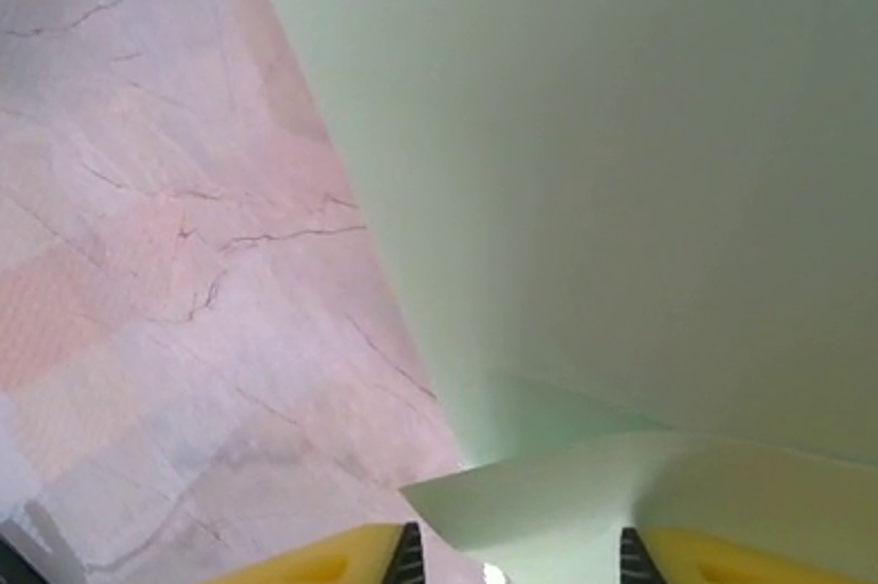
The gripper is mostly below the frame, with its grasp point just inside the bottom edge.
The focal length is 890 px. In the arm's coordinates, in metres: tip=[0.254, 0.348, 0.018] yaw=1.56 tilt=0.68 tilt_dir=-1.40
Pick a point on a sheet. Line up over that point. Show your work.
Sheet: at (818, 93)
Spot straight below the gripper: (561, 528)
Offset right in the image ≈ 0.019 m
Offset up in the image ≈ 0.056 m
Image right, in the arm's axes = (cos(yaw), sin(yaw)) = (cos(1.56), sin(1.56)) = (0.011, 1.000)
Image up, in the arm's axes = (-sin(yaw), cos(yaw)) = (-1.000, 0.011)
Move = offset right × image right + offset up × image up = 0.019 × (0.011, 1.000) + 0.056 × (-1.000, 0.011) = (-0.056, 0.020) m
Target = tip + move = (0.254, 0.348) + (-0.056, 0.020) = (0.198, 0.368) m
Distance to move = √((-0.056)² + 0.020²) = 0.059 m
Lined up before moving (within 0.02 m)? 0.059 ≥ 0.02, so no
